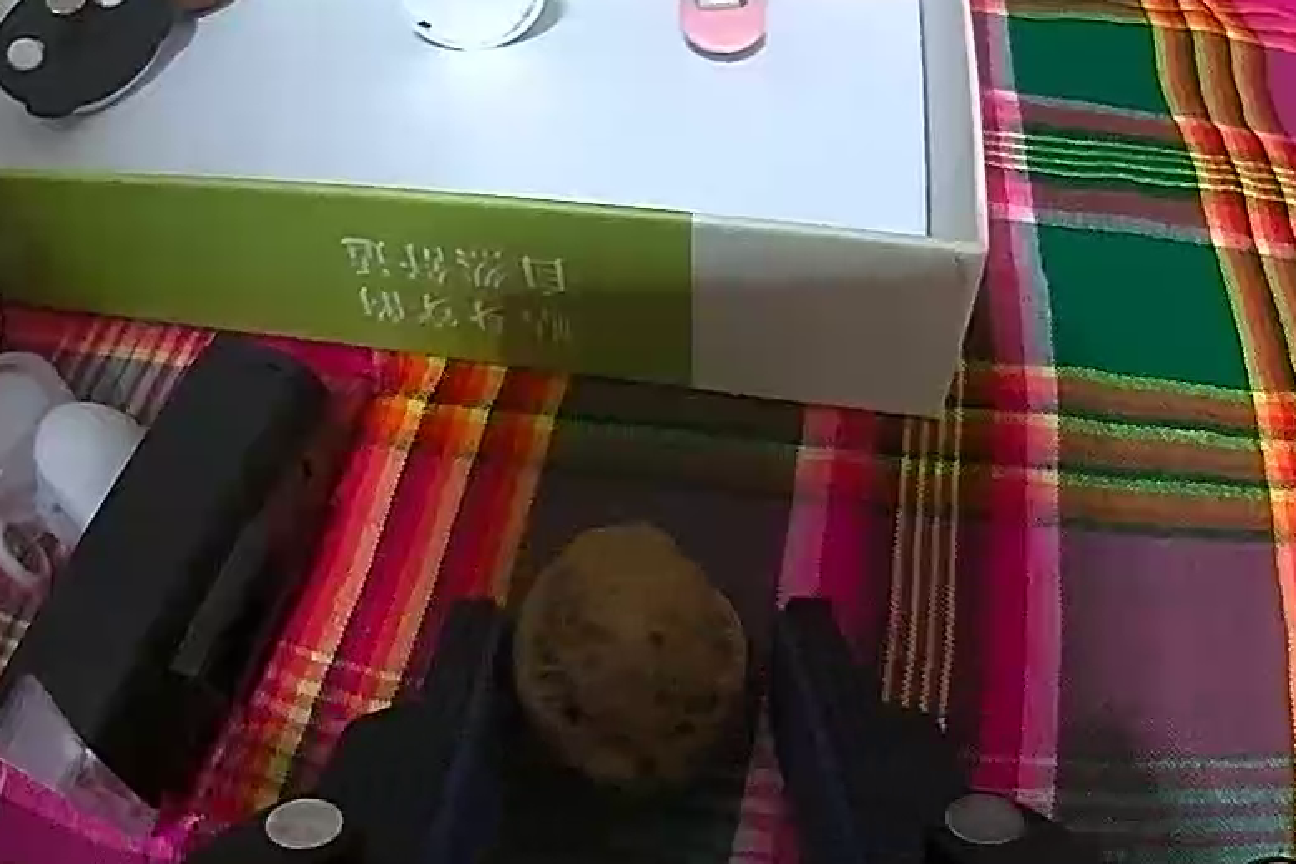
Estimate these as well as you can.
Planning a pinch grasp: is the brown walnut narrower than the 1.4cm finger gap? nope
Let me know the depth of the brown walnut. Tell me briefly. The z-distance from the camera to the brown walnut is 10.1cm.
